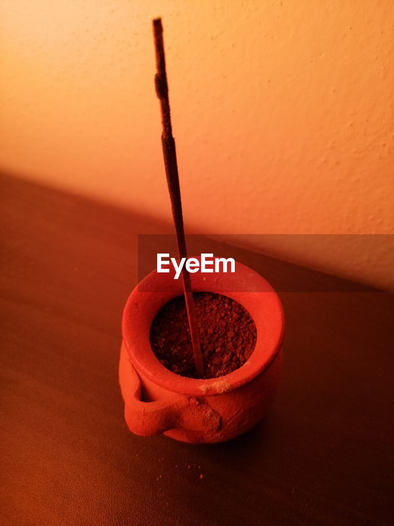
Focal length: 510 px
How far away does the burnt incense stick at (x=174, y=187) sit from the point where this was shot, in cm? 14.6 cm from the camera.
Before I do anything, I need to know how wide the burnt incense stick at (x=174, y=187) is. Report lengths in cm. I'd say 0.3 cm.
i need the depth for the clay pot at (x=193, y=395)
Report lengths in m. Close to 0.167 m.
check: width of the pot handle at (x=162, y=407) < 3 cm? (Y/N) Y
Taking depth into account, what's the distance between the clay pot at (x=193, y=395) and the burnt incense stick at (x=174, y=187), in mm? Estimated: 69 mm.
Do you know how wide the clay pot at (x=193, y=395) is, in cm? Looks like 6.3 cm.
